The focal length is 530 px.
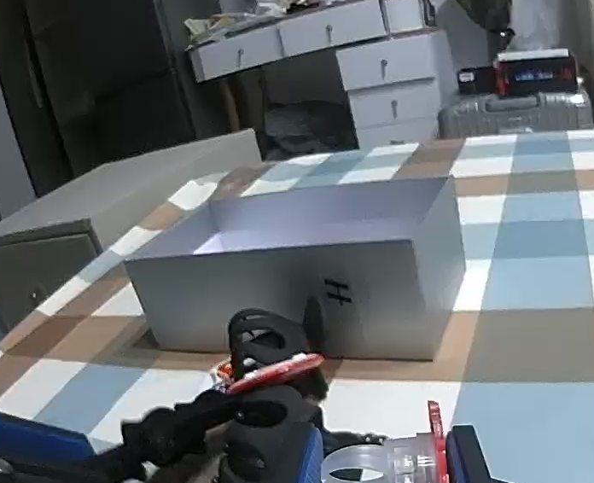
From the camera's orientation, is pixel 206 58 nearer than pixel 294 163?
No

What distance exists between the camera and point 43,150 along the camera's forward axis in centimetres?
268.3

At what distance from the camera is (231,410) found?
19.4 centimetres

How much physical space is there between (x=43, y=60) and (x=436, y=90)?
1.968 metres

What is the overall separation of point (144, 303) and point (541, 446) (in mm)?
239

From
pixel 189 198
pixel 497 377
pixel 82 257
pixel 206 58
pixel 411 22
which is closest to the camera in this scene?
pixel 497 377

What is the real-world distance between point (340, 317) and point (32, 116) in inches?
113.66

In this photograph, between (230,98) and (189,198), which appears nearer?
(189,198)

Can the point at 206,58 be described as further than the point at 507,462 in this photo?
Yes

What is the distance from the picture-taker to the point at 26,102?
258.1cm

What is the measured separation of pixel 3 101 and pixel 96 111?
31.83 inches

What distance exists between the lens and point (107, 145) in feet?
7.928

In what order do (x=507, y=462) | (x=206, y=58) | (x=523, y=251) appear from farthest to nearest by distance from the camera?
(x=206, y=58) > (x=523, y=251) > (x=507, y=462)

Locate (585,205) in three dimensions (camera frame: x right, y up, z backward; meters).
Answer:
(0.221, 0.033, -0.365)

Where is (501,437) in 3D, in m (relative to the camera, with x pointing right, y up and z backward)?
(0.078, -0.075, -0.182)

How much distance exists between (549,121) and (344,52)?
762 millimetres

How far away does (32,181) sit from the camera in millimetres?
2820

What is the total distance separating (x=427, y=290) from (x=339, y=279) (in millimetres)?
41

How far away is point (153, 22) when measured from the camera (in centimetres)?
199.9

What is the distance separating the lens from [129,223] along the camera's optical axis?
2.040ft

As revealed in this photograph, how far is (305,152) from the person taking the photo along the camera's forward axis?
215.0 centimetres

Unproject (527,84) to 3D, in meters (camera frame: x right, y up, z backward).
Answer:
(0.641, 0.469, -1.371)

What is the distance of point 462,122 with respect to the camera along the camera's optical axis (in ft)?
4.877
